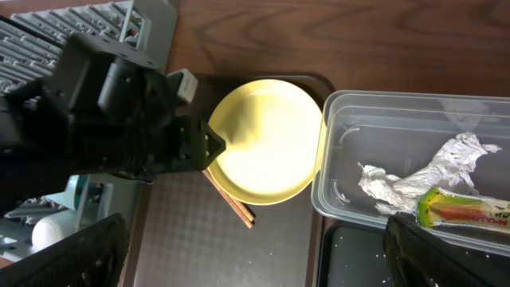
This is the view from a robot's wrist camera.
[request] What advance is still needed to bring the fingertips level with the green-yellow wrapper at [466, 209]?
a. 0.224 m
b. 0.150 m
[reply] b
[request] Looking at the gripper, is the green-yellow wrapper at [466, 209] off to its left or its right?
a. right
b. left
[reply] a
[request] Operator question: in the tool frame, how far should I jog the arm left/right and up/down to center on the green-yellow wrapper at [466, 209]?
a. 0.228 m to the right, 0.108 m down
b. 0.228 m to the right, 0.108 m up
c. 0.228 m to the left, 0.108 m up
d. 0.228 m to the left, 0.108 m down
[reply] a
